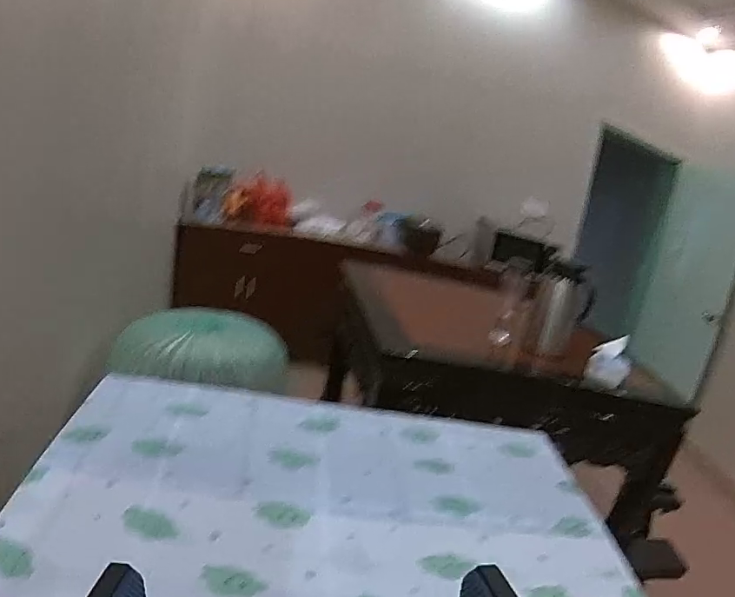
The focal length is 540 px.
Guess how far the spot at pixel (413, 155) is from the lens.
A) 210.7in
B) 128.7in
B
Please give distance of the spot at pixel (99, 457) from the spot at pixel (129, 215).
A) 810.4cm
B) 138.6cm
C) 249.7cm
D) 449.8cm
B
